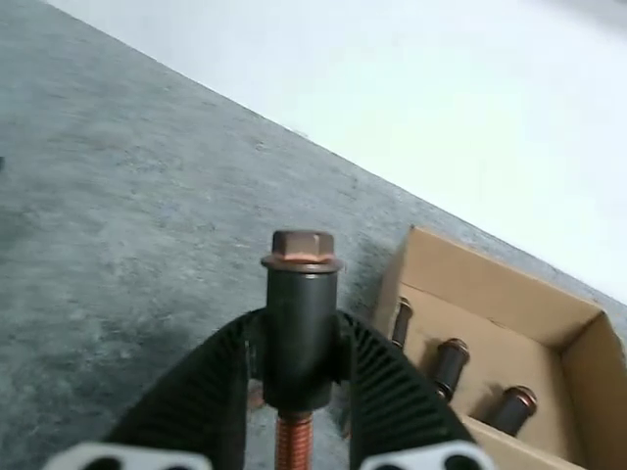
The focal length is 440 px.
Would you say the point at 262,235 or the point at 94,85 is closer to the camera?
the point at 262,235

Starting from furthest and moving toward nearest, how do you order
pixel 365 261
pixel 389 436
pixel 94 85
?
pixel 94 85 → pixel 365 261 → pixel 389 436

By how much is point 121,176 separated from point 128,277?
0.335 ft

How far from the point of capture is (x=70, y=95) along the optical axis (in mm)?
387

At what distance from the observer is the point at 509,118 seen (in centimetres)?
40.4

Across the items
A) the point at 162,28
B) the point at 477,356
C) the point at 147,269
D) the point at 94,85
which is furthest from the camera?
the point at 162,28

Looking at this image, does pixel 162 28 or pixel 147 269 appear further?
pixel 162 28

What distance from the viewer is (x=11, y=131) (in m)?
0.322

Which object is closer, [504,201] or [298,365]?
[298,365]

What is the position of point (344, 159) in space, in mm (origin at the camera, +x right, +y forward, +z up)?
(21, 478, 83)

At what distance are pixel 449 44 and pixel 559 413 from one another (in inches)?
12.13

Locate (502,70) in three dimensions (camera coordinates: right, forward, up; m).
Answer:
(0.155, 0.389, 0.144)

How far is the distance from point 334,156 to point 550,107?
0.207m

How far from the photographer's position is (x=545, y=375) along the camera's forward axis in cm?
31.5

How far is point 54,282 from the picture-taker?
0.237 meters

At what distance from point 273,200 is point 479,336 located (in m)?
0.193

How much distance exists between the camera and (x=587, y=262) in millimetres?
438

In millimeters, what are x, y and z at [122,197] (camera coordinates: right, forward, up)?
(-141, 308, 27)

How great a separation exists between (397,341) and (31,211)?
0.235 m

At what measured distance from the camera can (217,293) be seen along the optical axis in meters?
0.270

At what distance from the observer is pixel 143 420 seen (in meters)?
0.079

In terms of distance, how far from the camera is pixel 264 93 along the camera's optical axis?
479 mm

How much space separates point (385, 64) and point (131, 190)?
257 mm
